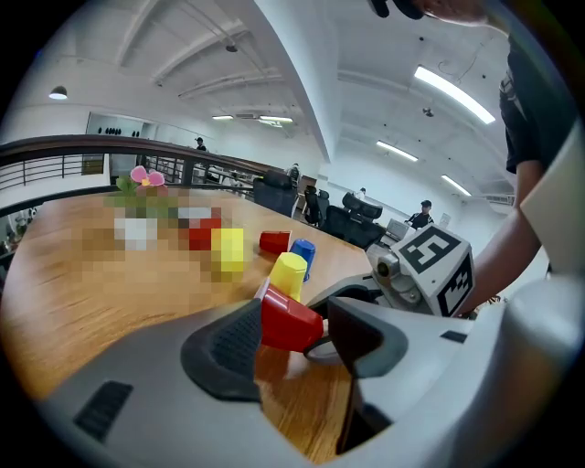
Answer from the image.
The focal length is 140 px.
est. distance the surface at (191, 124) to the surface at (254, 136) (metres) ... 2.58
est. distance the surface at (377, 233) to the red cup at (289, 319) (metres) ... 1.13
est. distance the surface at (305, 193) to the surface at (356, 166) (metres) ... 2.73
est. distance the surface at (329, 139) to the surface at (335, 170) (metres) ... 1.48
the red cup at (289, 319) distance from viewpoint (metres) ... 0.11
